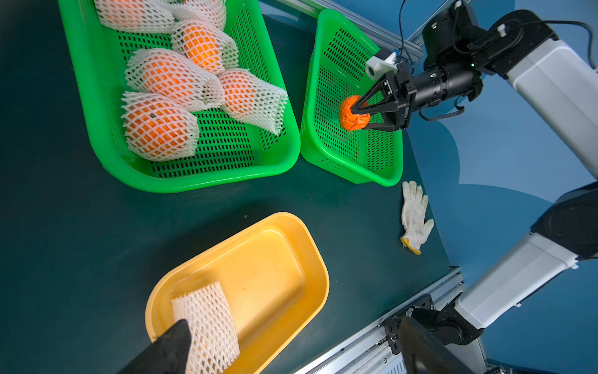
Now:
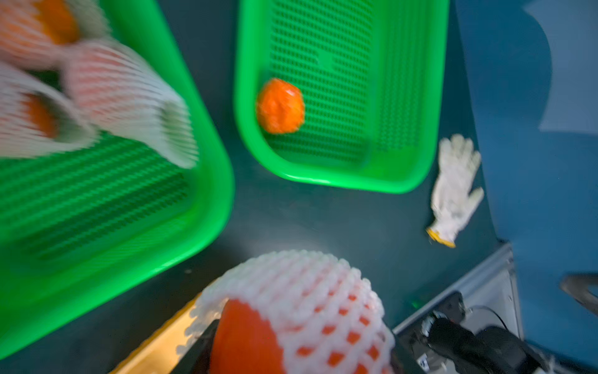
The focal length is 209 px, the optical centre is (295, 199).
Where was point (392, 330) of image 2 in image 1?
[382, 317]
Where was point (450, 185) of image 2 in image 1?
[412, 210]
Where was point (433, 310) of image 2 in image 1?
[412, 305]
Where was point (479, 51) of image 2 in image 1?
[418, 137]
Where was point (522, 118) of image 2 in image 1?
[448, 176]
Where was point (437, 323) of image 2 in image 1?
[416, 316]
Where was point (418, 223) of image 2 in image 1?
[394, 233]
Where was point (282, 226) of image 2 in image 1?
[307, 205]
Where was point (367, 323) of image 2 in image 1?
moved
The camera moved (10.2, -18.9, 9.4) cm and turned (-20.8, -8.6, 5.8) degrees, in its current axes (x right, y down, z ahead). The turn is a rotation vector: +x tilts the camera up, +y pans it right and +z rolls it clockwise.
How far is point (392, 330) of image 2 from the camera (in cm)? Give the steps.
In image 1: (382, 317)
Lens distortion: small, but non-square pixels can throw off triangulation
Depth ≈ 40.7 cm
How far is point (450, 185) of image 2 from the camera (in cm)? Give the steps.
In image 1: (412, 210)
Lens distortion: small
Without the rotation = (412, 210) rotated by (20.8, 8.6, -5.8) degrees = (463, 113)
Parallax in y = 113 - 185 = -72 px
Pixels from centre = 113 - 199 = -86 px
Depth = (focal length * move down - pixels from centre * move ahead) / parallax = (209 * (-18.9) - (-86) * 9.4) / (-72) = (-3950.1 - (-808.4)) / (-72) = -3141.7 / (-72) = 43.6 cm
